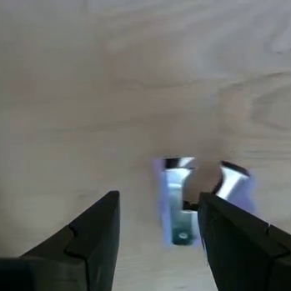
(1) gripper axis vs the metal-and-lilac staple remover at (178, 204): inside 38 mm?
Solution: Yes.
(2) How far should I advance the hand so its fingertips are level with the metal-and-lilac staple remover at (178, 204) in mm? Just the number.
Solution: 23
